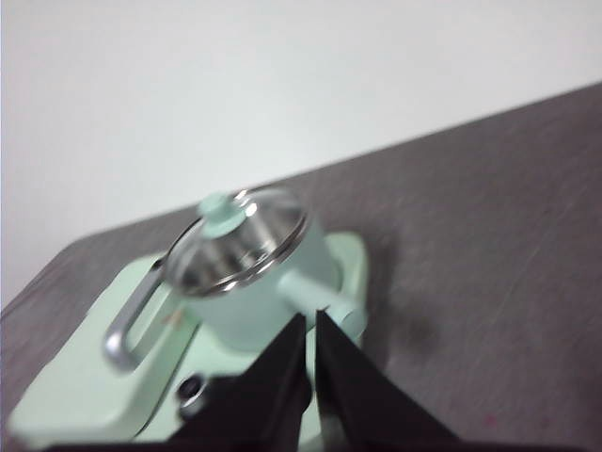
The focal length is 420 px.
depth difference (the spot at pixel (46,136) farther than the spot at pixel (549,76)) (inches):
10.7
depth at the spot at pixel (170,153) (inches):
34.1
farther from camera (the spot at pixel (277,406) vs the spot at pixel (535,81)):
spot at pixel (535,81)
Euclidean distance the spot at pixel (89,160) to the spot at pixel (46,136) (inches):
3.9
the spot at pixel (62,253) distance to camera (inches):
39.7
